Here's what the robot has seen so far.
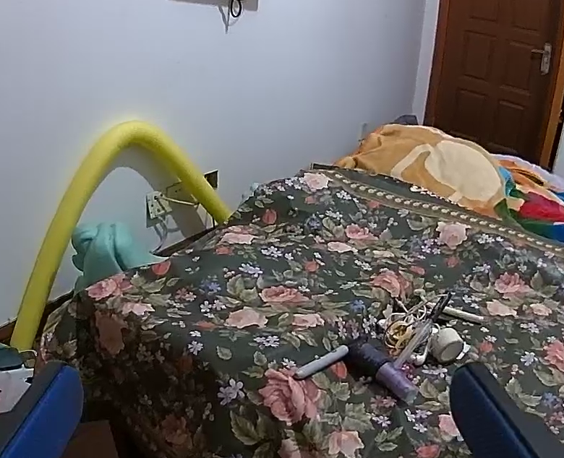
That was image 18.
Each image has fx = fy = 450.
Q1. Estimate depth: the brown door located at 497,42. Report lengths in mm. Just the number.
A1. 2531

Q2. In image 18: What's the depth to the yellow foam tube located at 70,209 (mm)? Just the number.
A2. 1032

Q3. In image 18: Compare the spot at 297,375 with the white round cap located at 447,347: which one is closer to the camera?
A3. spot at 297,375

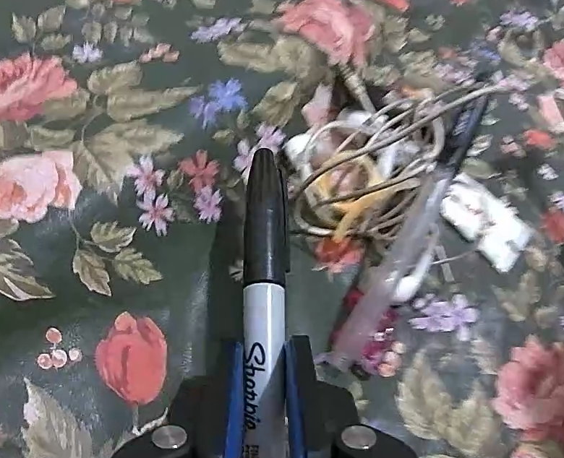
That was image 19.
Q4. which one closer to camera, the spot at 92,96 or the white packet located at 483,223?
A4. spot at 92,96

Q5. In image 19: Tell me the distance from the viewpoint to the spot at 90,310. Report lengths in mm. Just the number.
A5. 125

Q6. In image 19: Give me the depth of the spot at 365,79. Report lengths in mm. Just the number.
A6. 224

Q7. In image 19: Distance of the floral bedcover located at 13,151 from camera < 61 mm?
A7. No

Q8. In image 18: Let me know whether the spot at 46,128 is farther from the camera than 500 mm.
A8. Yes

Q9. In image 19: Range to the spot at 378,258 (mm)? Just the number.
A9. 172

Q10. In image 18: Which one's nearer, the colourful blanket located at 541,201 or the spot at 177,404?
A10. spot at 177,404

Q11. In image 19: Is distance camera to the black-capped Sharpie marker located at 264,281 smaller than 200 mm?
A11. Yes

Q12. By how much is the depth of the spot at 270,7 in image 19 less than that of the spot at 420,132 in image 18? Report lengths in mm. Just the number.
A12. 764

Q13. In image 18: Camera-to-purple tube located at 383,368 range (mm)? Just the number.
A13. 431

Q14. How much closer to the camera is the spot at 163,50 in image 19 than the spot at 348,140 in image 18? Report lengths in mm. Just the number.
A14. 2104

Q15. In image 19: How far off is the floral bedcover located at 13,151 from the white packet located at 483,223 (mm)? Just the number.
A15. 197

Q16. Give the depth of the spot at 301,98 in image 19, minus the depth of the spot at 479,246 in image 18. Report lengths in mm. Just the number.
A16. -500

